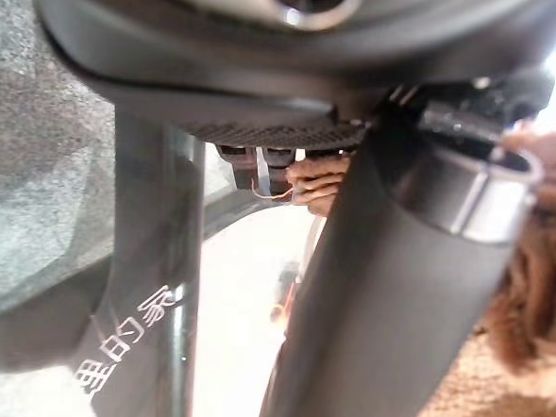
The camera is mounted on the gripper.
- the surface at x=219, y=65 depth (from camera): 5.4 cm
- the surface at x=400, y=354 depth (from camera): 6.1 cm
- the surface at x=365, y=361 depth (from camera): 6.4 cm
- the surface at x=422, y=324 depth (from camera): 5.8 cm
